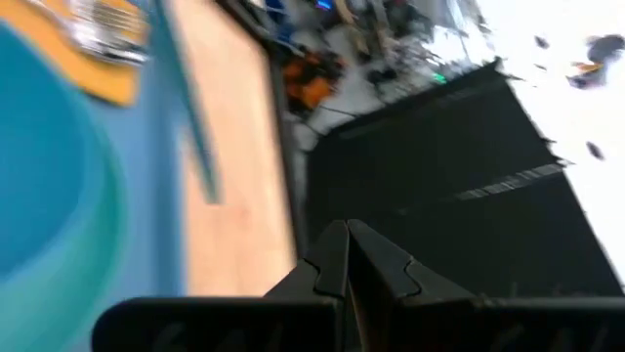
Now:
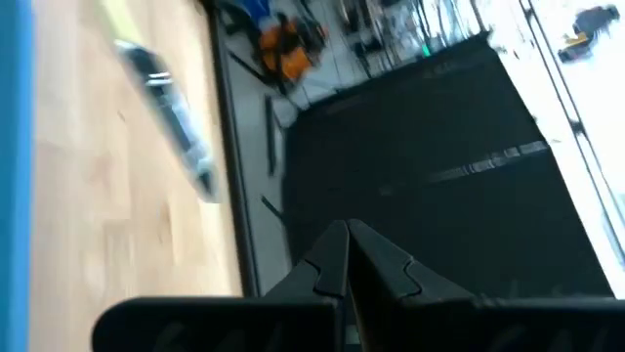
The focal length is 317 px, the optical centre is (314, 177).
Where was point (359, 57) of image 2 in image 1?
[375, 85]
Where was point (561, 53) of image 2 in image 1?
[573, 80]
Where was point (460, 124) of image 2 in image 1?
[475, 147]
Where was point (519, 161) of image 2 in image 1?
[533, 184]
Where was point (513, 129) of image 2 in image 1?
[527, 152]
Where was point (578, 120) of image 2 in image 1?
[594, 144]
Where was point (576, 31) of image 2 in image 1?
[587, 59]
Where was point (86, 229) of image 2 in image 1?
[203, 210]
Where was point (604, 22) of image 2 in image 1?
[615, 50]
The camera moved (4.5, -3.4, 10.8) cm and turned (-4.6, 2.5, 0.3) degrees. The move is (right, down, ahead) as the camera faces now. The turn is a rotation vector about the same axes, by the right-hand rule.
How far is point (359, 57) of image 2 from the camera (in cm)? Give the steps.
Same point in image 1: (375, 85)
Lens distortion: small
With the camera's turn undone = (375, 85) rotated by (4.6, -2.5, -0.3) degrees = (362, 57)
Parallax in x = 362 - 359 = 3 px, too small to triangulate
Estimated depth: about 428.3 cm
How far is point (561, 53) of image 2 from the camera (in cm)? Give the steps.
Same point in image 1: (573, 80)
Lens distortion: small
With the camera's turn undone = (573, 80) rotated by (4.6, -2.5, -0.3) degrees = (557, 54)
Parallax in x = 557 - 561 = -4 px, too small to triangulate
Estimated depth: about 289.2 cm
